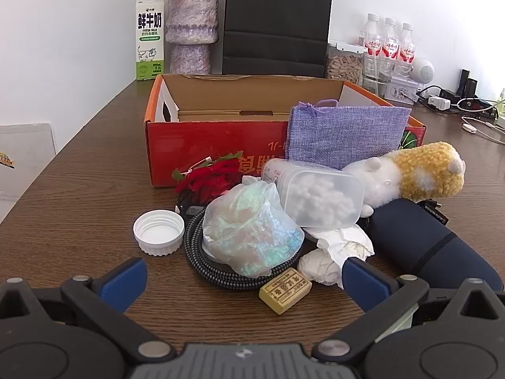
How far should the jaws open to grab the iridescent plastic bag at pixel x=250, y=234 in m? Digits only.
0.053
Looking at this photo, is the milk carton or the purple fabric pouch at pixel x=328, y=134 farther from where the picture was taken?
milk carton
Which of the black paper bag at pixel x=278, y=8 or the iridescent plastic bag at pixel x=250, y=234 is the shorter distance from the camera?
iridescent plastic bag
